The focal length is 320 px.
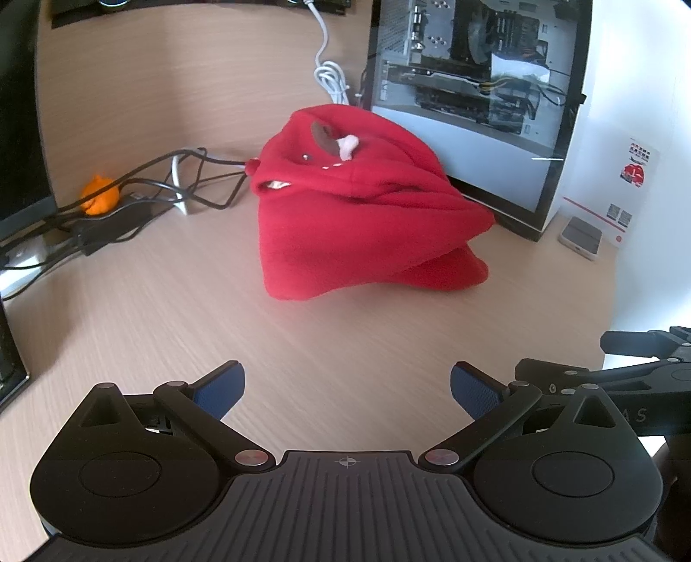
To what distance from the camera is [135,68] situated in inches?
10.74

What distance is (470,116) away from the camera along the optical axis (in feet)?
1.333

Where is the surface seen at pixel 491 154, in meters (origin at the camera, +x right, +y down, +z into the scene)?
(0.204, -0.185, 0.402)

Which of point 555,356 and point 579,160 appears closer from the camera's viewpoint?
point 555,356

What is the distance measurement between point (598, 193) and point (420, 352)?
0.488m

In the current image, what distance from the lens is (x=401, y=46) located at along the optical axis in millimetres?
410

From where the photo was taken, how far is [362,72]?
529mm

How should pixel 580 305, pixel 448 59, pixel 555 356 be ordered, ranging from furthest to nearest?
pixel 448 59 → pixel 580 305 → pixel 555 356

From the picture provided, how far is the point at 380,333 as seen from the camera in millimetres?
251

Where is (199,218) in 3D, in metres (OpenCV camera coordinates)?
(-0.187, -0.081, 0.366)

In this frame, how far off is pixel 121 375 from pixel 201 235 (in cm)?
19.6

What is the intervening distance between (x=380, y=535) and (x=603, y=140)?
62.1 cm

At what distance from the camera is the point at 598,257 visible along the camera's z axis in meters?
0.397

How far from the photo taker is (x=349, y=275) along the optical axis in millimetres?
244

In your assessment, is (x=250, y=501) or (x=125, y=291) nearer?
(x=250, y=501)

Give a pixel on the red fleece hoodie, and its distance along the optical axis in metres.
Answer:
(363, 225), 0.259 metres

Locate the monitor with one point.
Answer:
(17, 108)

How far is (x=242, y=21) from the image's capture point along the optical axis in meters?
0.336

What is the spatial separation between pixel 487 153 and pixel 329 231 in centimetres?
29.9
